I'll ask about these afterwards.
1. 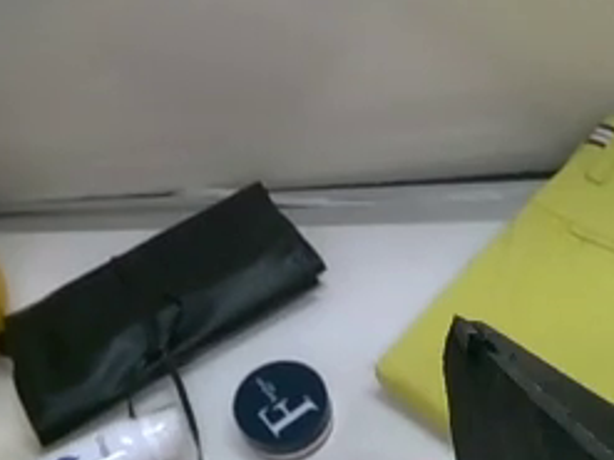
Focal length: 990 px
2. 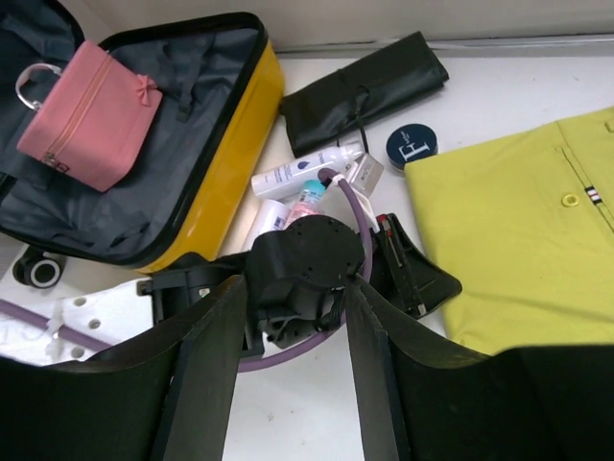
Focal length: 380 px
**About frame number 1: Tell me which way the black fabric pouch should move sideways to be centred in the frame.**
right

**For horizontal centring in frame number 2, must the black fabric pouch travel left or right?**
left

